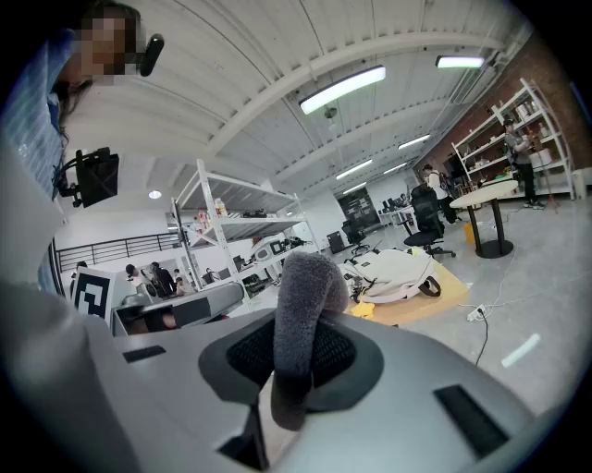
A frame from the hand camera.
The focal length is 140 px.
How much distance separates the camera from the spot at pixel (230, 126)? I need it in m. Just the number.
1.43

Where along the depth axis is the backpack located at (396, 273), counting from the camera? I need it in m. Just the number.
0.46

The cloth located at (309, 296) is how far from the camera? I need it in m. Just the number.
0.07

